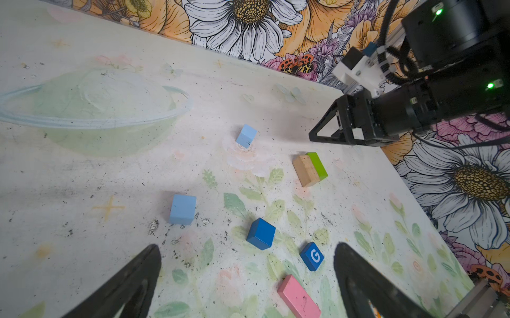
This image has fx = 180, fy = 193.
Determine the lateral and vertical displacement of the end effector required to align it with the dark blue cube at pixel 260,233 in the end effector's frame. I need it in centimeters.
Shift 2.0 centimeters to the right and 13.1 centimeters down.
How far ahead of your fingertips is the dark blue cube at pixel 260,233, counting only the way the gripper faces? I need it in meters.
0.126 meters.
